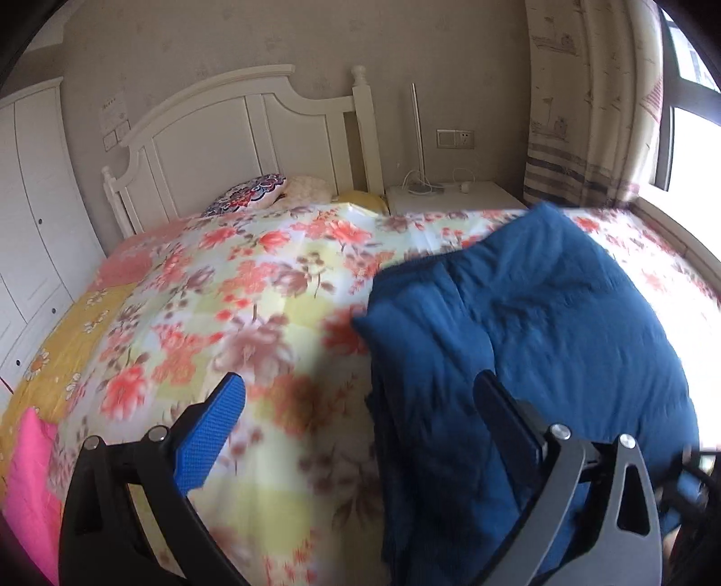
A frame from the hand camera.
Does the nightstand near (455, 199) appear closer to the camera than pixel (328, 311) in this picture? True or false?
False.
The white headboard near (235, 131) is how far from the camera?
Roughly 97.8 cm.
Estimate the distance from the camera to the floral bedspread near (253, 289).
Roughly 31.7 cm.
How far into the scene is pixel (225, 129), counting from the camera?
Roughly 96.8 cm.
Say the depth of pixel (348, 240).
Roughly 45.7 cm.
please estimate depth for pixel (435, 107)
Roughly 94.5 cm.
Please report how much more distance separates the camera from pixel (320, 194) than from pixel (308, 491).
Roughly 84.0 cm.
The white headboard near (235, 131) from the nightstand near (455, 199), distance?
Roughly 97.8 cm.
